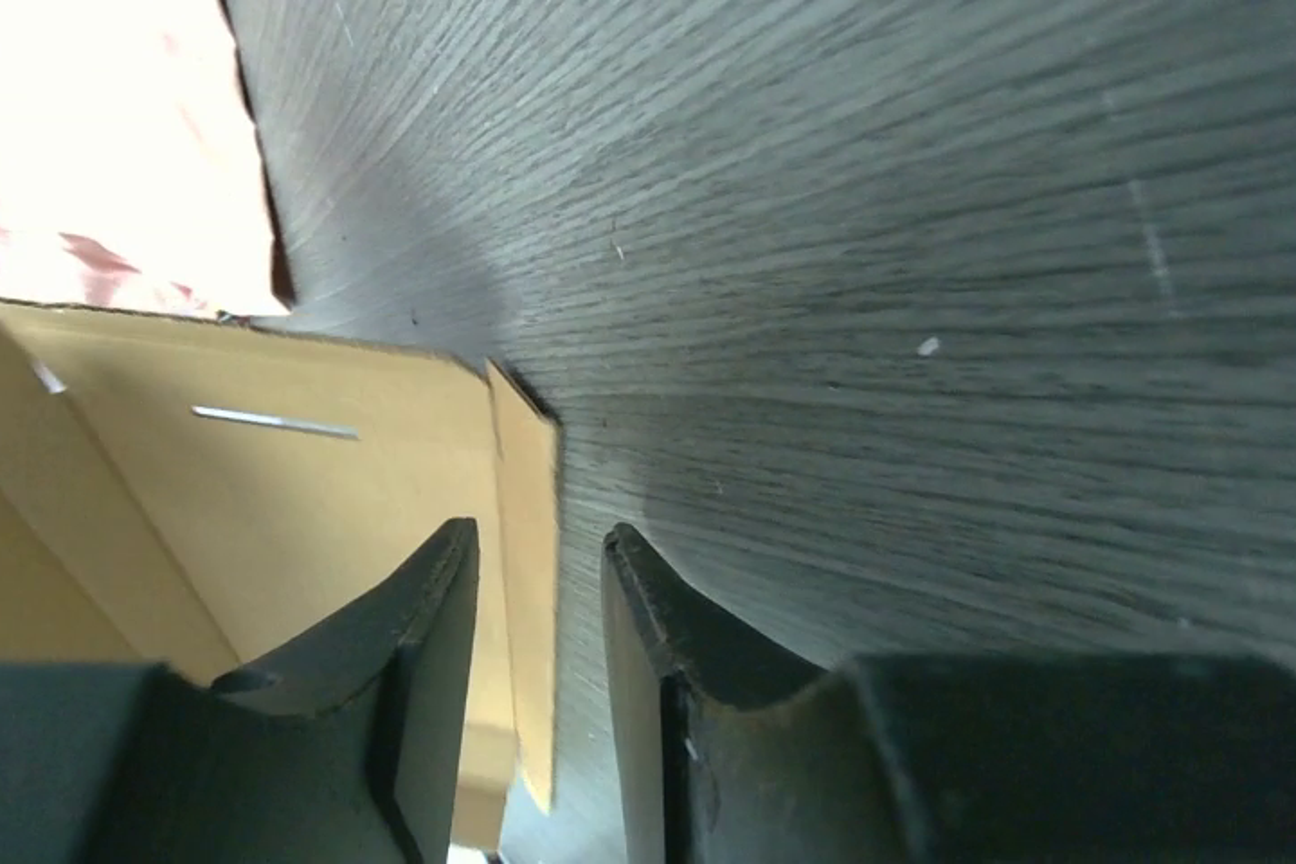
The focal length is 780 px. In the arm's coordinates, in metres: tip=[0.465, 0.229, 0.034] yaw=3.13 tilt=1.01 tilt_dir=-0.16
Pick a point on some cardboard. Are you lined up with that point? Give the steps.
Cardboard: pixel (243, 463)
Spot straight below the gripper: (620, 495)
Offset right in the picture ≈ -0.097 m
Offset up in the picture ≈ -0.041 m (as if seen from straight overhead; perspective puts the point's pixel above the landing spot)
Picture right, in the arm's axes = (cos(yaw), sin(yaw)) = (cos(3.13), sin(3.13)) = (-1.000, 0.012)
Picture up, in the arm's axes = (-sin(yaw), cos(yaw)) = (-0.012, -1.000)
Move = offset right × picture right + offset up × picture up = -0.097 × (-1.000, 0.012) + (-0.041) × (-0.012, -1.000) = (0.097, 0.040) m
New position = tip + move = (0.465, 0.229) + (0.097, 0.040) = (0.562, 0.269) m
Distance to move = √(0.097² + 0.040²) = 0.105 m
Lined up (within 0.02 m)? 0.105 ≥ 0.02, so no
